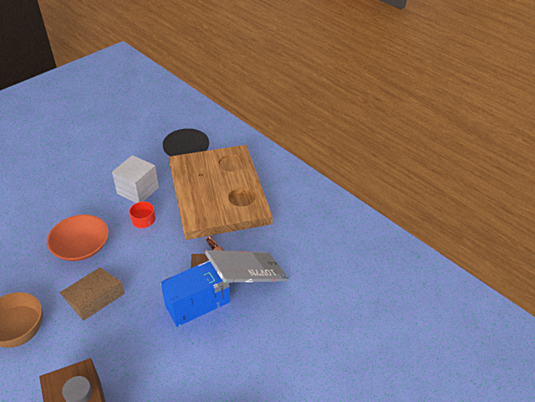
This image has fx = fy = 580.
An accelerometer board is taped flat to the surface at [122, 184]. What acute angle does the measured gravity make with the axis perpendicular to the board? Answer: 90°.
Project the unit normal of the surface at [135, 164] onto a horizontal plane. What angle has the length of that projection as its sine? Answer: 0°.
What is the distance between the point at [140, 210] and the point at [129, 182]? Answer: 5.2 centimeters.
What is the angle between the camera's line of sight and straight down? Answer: 45°.
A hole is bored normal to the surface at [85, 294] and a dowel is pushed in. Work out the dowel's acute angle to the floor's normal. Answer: 23°.
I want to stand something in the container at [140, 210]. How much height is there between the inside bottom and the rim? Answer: 1.7 centimeters.
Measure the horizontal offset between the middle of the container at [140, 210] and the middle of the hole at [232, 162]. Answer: 20.0 centimeters.
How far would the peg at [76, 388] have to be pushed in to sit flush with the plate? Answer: 1.4 centimeters.
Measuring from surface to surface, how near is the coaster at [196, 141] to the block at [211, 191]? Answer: 0.7 centimeters.
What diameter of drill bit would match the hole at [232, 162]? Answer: 5.1 centimeters.
